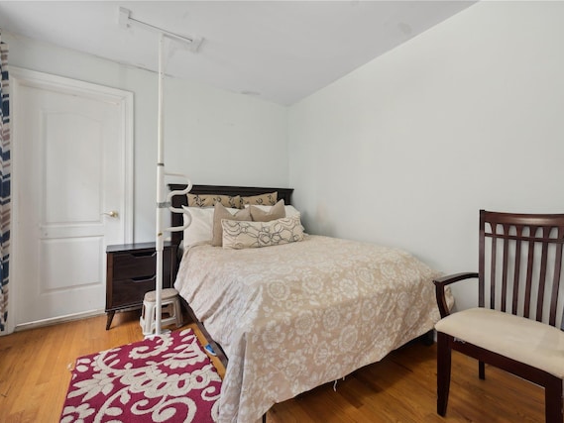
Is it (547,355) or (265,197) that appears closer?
(547,355)

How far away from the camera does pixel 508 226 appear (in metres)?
1.56

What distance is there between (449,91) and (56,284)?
3699 millimetres

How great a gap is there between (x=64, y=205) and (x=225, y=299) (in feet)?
6.63

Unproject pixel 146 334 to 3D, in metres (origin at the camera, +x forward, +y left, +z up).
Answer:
(2.15, 1.09, -0.99)

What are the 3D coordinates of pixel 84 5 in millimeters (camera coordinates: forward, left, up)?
(1908, 1389, 1458)

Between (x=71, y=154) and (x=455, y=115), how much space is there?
3.30 metres

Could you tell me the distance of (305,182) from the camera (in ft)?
11.2

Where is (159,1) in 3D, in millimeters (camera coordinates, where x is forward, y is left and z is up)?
(1840, 845, 1453)

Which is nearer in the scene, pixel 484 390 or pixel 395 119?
pixel 484 390

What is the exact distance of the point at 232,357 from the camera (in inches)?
43.7

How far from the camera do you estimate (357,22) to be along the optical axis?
197cm

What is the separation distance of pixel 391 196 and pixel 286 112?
2105mm

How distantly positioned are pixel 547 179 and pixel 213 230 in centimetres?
237

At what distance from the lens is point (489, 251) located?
170cm

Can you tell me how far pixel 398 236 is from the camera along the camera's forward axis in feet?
7.50

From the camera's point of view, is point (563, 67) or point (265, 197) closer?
point (563, 67)

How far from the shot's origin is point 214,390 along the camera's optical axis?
4.86ft

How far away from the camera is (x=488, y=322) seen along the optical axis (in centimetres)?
124

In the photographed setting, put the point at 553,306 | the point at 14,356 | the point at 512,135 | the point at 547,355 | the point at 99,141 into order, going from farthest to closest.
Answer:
the point at 99,141 → the point at 14,356 → the point at 512,135 → the point at 553,306 → the point at 547,355

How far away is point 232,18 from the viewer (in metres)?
1.97

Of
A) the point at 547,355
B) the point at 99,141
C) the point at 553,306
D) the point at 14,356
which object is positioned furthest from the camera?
the point at 99,141

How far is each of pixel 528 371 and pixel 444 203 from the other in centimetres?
121
